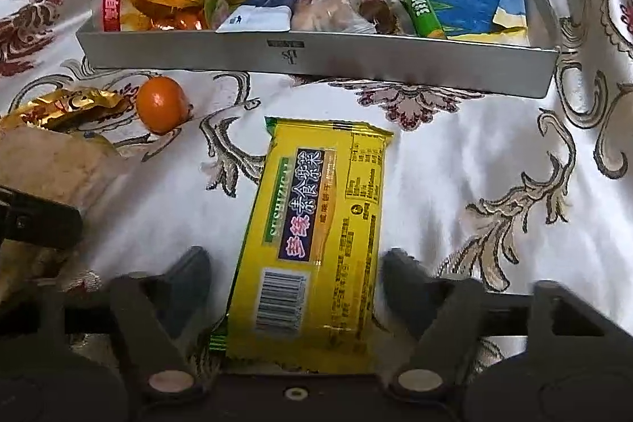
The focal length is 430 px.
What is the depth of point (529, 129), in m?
0.21
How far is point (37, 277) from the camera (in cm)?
14.8
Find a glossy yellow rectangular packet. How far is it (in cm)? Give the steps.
Location: (321, 242)
Edges: (244, 239), (377, 251)
Size in pixels = √((377 − 244)² + (251 − 239)²) = 134 px
True size ≈ 5.1 cm
Distance from the camera = focal length × true size / size in pixels = 430 × 5.1 / 134 = 16.4 cm
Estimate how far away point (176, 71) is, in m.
0.29
